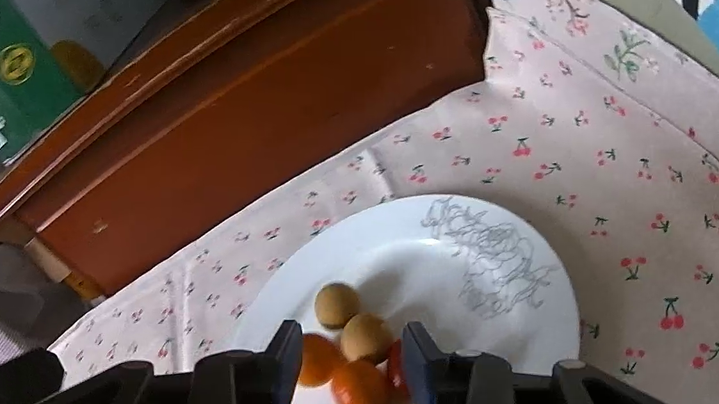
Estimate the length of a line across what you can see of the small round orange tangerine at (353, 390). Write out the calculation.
Real size ≈ 2.7 cm
Edge pixels: (334, 398), (387, 378)
Size in the image = sqrt((387 - 334)^2 + (398 - 378)^2) = 57 px
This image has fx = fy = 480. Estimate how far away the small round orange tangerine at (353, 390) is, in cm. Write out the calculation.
Depth = focal length * real size / size in the image = 480 * 2.7 / 57 = 22.7 cm
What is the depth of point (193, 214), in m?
0.406
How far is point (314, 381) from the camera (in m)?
0.246
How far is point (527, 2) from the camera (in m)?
0.275
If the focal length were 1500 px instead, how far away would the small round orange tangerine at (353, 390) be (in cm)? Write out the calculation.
Depth = focal length * real size / size in the image = 1500 * 2.7 / 57 = 71.1 cm
